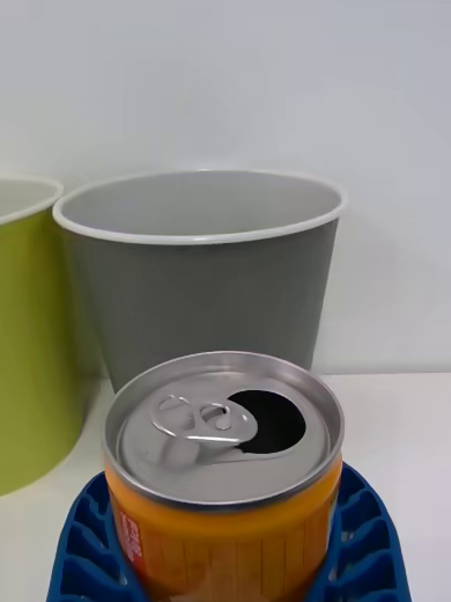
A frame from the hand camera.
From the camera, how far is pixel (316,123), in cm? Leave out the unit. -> 41.1
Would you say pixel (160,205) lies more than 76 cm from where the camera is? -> no
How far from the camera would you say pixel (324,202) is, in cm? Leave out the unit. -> 35.4
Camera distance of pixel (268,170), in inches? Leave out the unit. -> 16.2
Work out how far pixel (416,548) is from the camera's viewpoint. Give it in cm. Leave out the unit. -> 32.1
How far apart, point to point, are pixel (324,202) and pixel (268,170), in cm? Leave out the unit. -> 8.0
